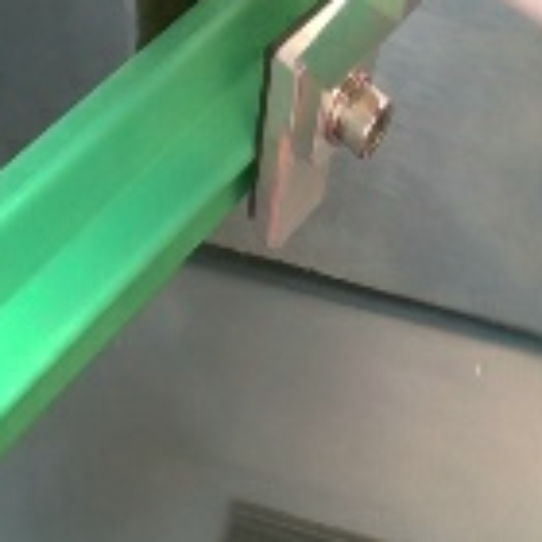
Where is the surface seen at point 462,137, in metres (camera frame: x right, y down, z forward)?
(0.105, -0.056, 0.355)

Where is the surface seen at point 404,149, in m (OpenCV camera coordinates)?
(0.074, -0.051, 0.354)

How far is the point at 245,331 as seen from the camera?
348 mm

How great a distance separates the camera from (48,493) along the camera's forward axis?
28.8cm

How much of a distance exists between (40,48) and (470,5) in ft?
0.79

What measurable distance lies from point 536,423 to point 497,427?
0.075 feet

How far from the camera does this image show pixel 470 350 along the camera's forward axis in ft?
1.22

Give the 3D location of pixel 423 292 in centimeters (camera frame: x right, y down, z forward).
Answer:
(8.7, 0.9, 36.7)

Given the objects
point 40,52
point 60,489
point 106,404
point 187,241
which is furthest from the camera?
point 40,52

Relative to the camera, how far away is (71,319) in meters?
0.12

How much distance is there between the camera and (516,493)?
1.111ft

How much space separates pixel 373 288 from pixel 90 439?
0.17 m

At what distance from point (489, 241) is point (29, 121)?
0.889ft

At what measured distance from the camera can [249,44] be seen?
15.8 cm

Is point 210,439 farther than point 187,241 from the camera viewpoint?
Yes

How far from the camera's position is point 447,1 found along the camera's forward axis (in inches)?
13.53

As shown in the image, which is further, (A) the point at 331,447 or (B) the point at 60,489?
(A) the point at 331,447

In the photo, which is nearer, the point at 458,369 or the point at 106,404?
the point at 106,404

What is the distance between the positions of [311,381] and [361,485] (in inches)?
1.93

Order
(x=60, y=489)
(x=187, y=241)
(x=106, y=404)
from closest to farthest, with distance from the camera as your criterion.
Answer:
(x=187, y=241) → (x=60, y=489) → (x=106, y=404)

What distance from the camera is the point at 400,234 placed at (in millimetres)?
361

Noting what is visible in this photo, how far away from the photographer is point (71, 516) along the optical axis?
0.938ft

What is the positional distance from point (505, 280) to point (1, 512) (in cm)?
29.0
